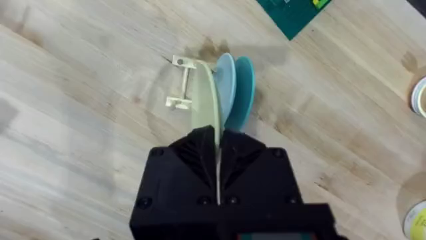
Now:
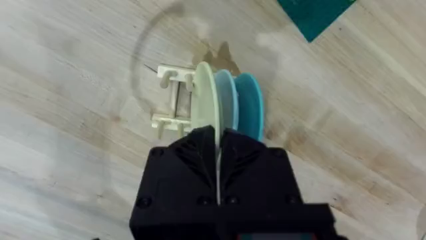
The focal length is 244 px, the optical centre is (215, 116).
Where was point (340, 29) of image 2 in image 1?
[313, 30]
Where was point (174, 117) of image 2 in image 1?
[184, 98]
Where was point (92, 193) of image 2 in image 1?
[111, 167]
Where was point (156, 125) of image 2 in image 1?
[169, 104]
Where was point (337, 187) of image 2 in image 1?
[322, 167]
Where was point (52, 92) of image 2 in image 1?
[87, 77]
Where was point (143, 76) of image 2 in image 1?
[160, 65]
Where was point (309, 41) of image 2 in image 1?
[290, 40]
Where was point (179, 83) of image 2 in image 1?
[189, 69]
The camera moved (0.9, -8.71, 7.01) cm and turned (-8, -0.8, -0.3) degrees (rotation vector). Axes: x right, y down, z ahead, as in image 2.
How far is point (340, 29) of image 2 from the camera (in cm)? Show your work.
Same point in image 1: (313, 30)
Lens distortion: small
Without the rotation = (313, 30) rotated by (8, 0.8, 0.3) degrees = (324, -11)
Shift in y = -11 − 29 = -40 px
Pixels from centre = -11 − 116 = -127 px
Depth = (focal length × move down − pixels from centre × move ahead) / shift = (244 × (-8.71) − (-127) × 7.01) / (-40) = (-2125.24 − (-890.27)) / (-40) = -1234.97 / (-40) = 30.9 cm
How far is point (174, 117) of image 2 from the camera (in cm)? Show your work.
Same point in image 1: (184, 98)
Lens distortion: small
Without the rotation = (184, 98) rotated by (8, 0.8, 0.3) degrees = (187, 63)
Shift in y = 63 − 117 = -54 px
Pixels from centre = 63 − 116 = -53 px
Depth = (focal length × move down − pixels from centre × move ahead) / shift = (244 × (-8.71) − (-53) × 7.01) / (-54) = (-2125.24 − (-371.53)) / (-54) = -1753.71 / (-54) = 32.5 cm
